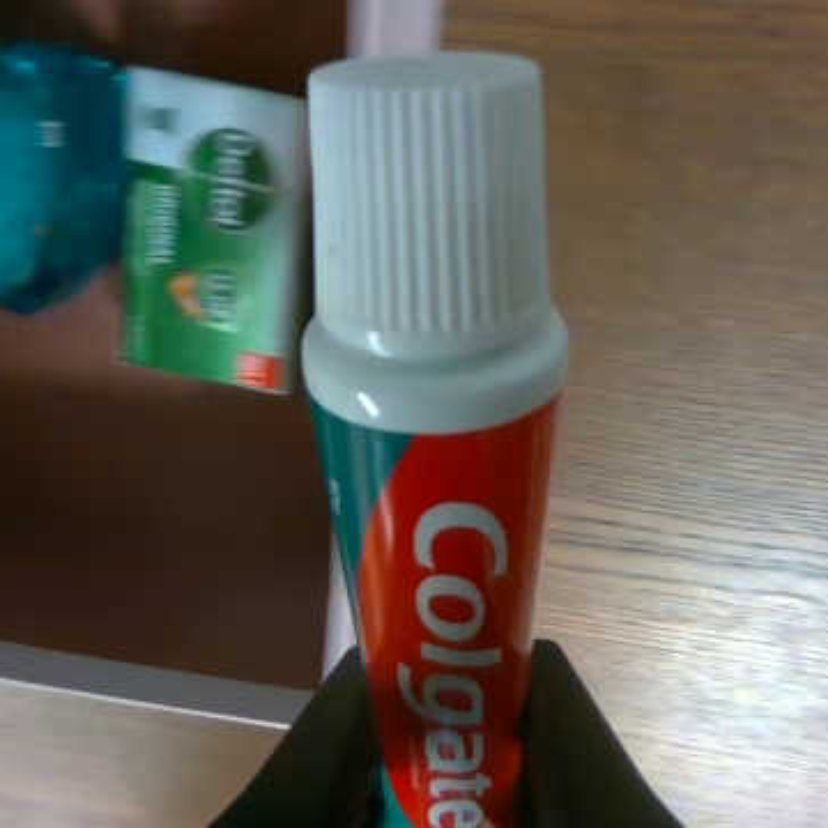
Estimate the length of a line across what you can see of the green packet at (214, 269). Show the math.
True size ~ 8.5 cm
Edge pixels: (213, 377), (218, 82)
Size in pixels = sqrt((218 - 213)**2 + (377 - 82)**2) = 295 px
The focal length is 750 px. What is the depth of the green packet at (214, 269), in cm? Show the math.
Distance from the camera = focal length * true size / size in pixels = 750 * 8.5 / 295 = 21.6 cm
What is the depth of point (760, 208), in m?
0.221
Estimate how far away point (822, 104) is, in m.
0.209
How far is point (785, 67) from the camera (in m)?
0.207
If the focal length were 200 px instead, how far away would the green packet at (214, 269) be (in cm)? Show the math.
Distance from the camera = focal length * true size / size in pixels = 200 * 8.5 / 295 = 5.8 cm
